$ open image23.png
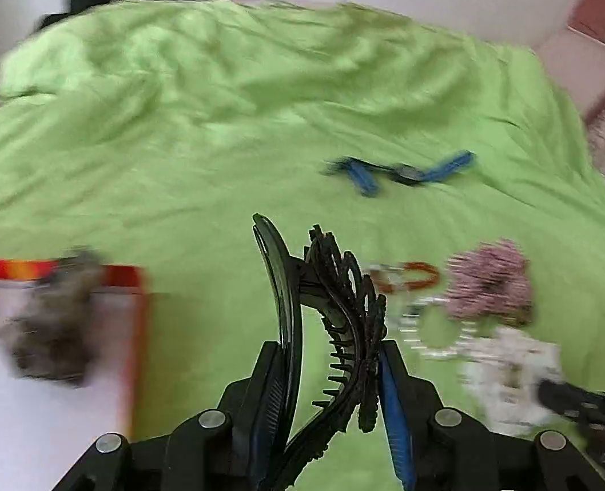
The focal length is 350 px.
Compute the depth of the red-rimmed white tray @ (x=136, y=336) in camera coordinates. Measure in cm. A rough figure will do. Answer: 22
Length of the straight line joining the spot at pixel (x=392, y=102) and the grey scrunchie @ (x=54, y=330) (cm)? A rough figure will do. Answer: 50
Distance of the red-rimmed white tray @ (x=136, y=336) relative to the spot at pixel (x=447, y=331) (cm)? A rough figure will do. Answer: 25
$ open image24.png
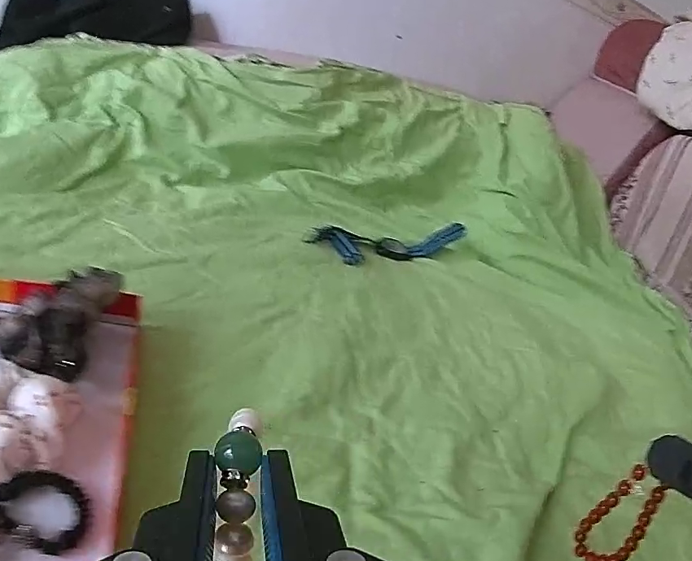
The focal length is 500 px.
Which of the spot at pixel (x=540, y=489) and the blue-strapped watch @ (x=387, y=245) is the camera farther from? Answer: blue-strapped watch @ (x=387, y=245)
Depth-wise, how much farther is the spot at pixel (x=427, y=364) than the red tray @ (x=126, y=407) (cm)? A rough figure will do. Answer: 18
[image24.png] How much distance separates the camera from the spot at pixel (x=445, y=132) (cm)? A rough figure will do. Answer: 74
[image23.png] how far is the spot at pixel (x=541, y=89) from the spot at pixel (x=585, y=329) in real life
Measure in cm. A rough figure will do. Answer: 41
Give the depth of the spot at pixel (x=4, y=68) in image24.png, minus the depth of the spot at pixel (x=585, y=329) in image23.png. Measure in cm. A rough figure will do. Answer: 28
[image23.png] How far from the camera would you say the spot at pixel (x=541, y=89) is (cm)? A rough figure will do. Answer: 45
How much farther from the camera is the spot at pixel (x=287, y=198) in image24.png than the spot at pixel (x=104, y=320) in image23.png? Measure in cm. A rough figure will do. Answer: 41
